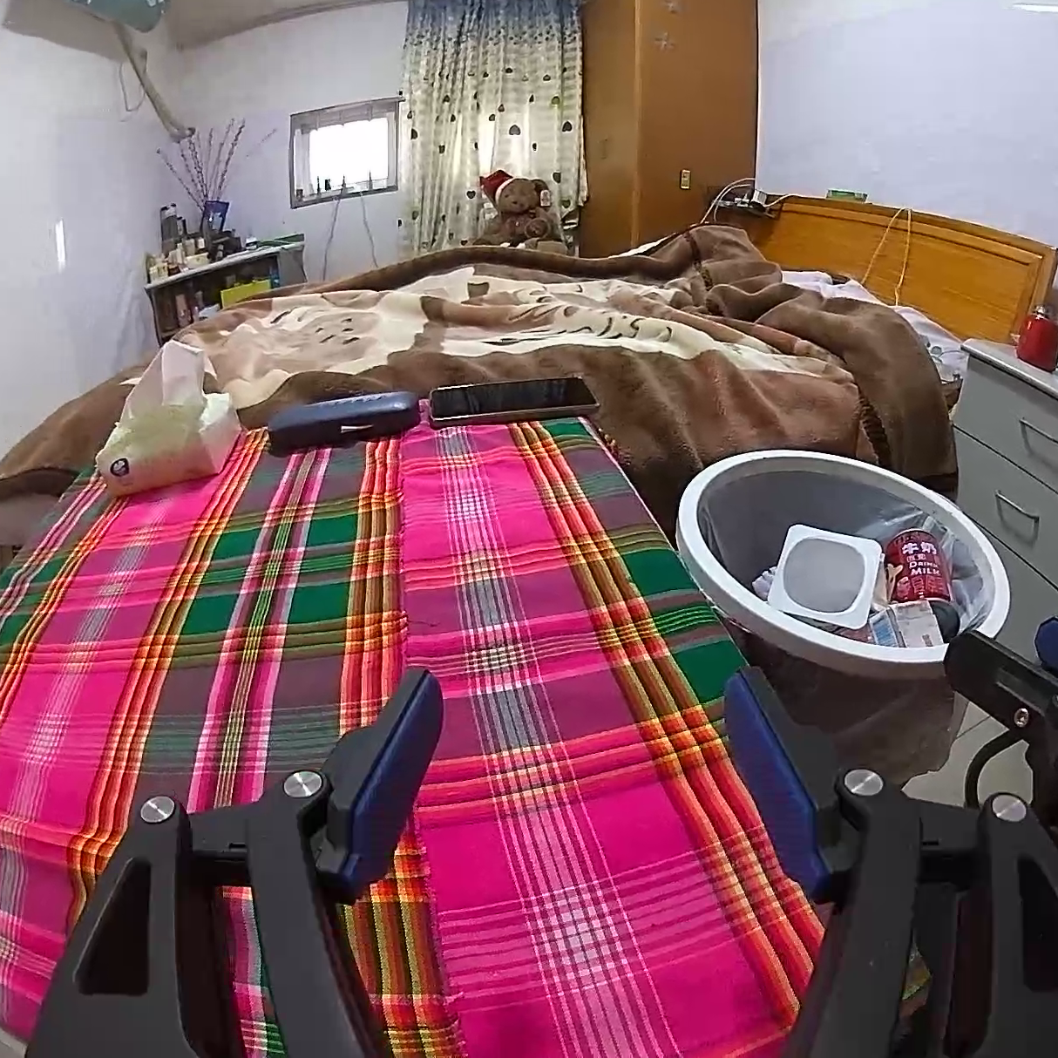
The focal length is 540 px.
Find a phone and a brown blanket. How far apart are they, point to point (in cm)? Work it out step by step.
Phone: pixel (512, 401), depth ≈ 49.3 cm
Brown blanket: pixel (594, 344), depth ≈ 75.9 cm
Difference across the image ≈ 17.6 cm
Depth difference = 75.9 − 49.3 = 26.6 cm
Straight-line distance = √(difference across the image² + depth difference²) = √(17.6² + 26.6²) = 31.9 cm
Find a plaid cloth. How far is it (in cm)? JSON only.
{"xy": [263, 623], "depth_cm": 25.6}
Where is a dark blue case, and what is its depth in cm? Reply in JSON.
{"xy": [342, 423], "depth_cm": 43.3}
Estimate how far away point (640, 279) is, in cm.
153.0
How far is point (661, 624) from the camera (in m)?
0.268
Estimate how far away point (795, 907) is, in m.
0.145
